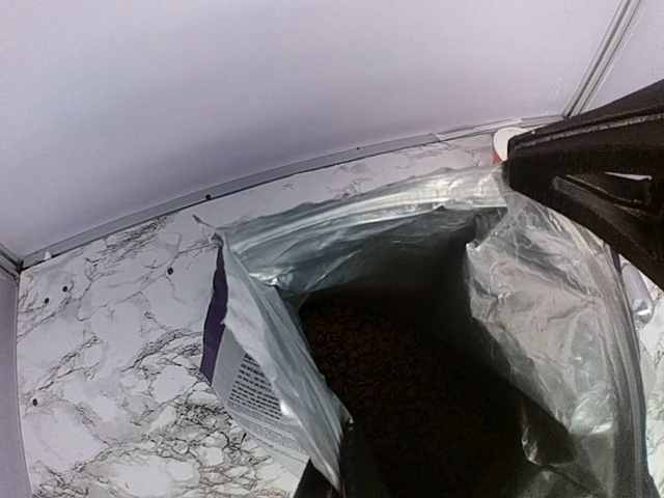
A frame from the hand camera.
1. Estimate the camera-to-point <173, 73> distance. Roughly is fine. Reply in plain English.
Point <173, 73> appears at a camera distance of 34 cm.
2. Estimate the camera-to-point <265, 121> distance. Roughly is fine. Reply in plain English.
Point <265, 121> appears at a camera distance of 46 cm.
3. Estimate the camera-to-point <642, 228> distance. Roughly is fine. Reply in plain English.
Point <642, 228> appears at a camera distance of 9 cm.
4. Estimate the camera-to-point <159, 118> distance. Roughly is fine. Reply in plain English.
Point <159, 118> appears at a camera distance of 38 cm.
